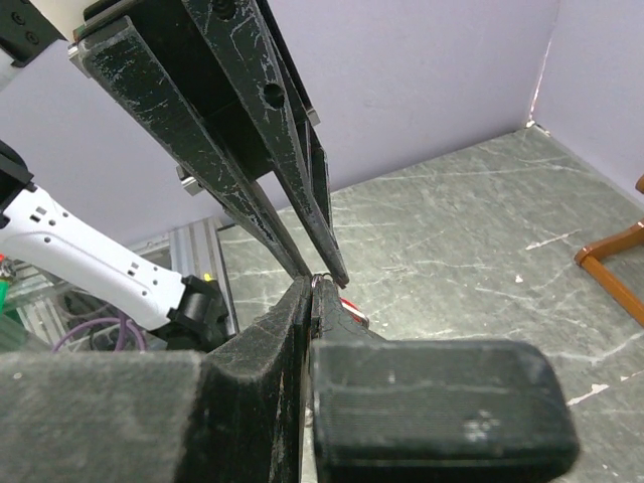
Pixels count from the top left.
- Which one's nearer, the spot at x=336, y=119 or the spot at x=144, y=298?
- The spot at x=144, y=298
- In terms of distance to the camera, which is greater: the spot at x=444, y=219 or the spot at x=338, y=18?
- The spot at x=444, y=219
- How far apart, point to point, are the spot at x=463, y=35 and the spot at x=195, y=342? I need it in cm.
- 66.6 cm
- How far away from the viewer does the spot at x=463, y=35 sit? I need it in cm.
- 69.5 cm
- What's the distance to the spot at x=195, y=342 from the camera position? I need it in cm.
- 49.2 cm
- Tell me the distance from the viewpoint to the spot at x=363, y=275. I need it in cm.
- 65.6 cm
